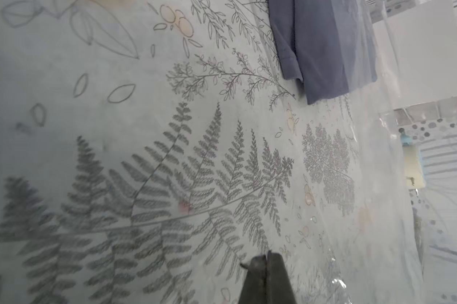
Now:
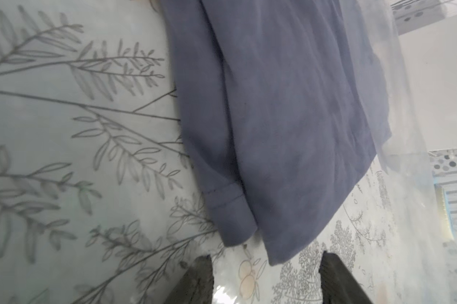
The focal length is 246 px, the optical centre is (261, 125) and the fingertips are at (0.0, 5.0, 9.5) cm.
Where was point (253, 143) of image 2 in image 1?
[304, 29]
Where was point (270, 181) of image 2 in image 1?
[311, 54]
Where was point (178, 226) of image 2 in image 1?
[261, 69]
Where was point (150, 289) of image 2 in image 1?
[252, 90]
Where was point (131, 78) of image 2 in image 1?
out of view
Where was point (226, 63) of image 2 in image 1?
out of view
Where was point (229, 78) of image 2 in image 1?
out of view
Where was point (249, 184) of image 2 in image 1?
[299, 54]
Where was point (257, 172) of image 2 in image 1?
[304, 47]
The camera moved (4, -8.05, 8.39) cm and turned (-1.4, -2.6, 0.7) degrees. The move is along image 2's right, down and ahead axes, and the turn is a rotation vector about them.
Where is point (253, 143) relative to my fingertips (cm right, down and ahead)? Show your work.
In image 1: (304, 29)
Lens distortion: small, but non-square pixels can throw off triangulation
Depth: about 11.3 cm
Right of the camera = (x - centre x) * depth / focal length = (253 - 261) * 11.3 / 246 = -0.4 cm
Down from the camera = (y - centre y) * depth / focal length = (143 - 125) * 11.3 / 246 = 0.8 cm
From the fingertips = (right, down, depth) - fingertips = (-0.4, 0.8, 11.3) - (0.0, 5.0, 9.5) = (-0.4, -4.2, 1.8) cm
Between the fingers? no
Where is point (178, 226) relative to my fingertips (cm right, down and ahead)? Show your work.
In image 1: (261, 69)
Lens distortion: small
Corrected for the turn = (261, 69) rotated by (1.4, 2.6, -0.7) degrees = (271, 63)
Shift in y = 63 - 226 = -163 px
Pixels from centre = 63 - 125 = -62 px
Depth = (focal length * move down - pixels from centre * move ahead) / shift = (246 * (-8.05) - (-62) * 8.39) / (-163) = (-1980.3 - (-520.18)) / (-163) = -1460.12 / (-163) = 9.0 cm
Right of the camera: about -3.1 cm
Down from the camera: about 3.4 cm
From the fingertips = (right, down, depth) - fingertips = (-3.1, 3.4, 9.0) - (0.0, 5.0, 9.5) = (-3.1, -1.6, -0.5) cm
Between the fingers? maybe
